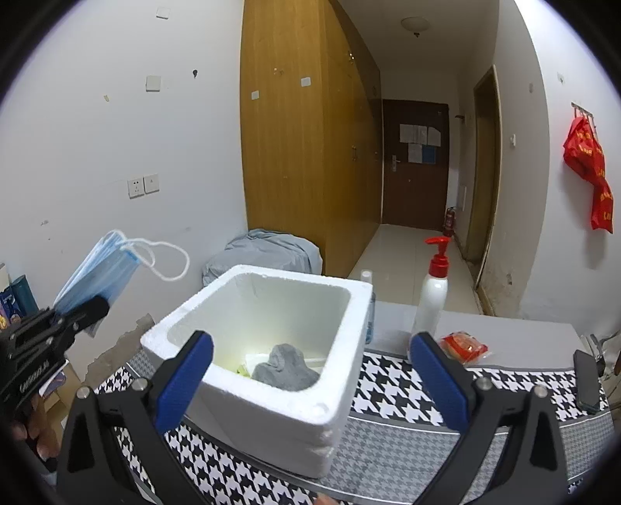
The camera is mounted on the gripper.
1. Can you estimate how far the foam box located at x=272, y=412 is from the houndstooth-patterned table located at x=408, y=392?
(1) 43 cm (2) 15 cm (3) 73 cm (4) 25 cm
4
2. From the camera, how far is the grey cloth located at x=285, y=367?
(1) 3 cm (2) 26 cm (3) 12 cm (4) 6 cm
2
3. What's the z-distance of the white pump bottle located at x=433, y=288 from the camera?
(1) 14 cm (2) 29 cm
2
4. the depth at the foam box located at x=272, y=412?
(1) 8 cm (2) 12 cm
2
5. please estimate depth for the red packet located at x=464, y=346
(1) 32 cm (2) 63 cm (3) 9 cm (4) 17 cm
1
